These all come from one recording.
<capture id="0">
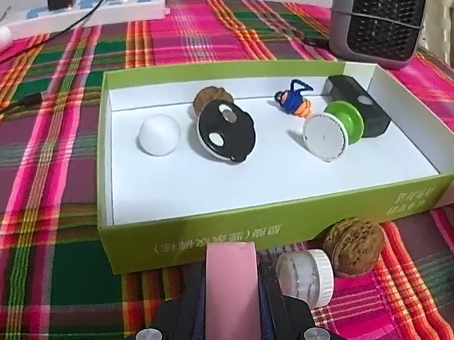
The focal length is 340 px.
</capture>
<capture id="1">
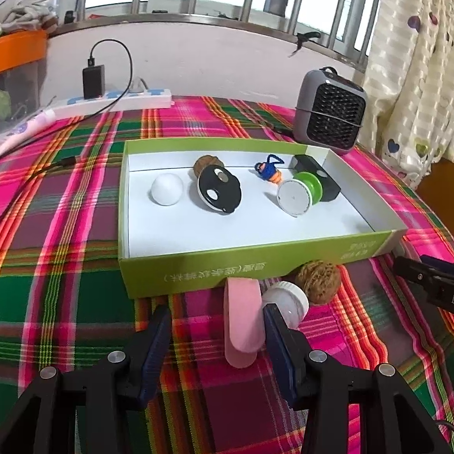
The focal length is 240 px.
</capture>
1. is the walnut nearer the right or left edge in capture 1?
Right.
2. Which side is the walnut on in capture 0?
Right.
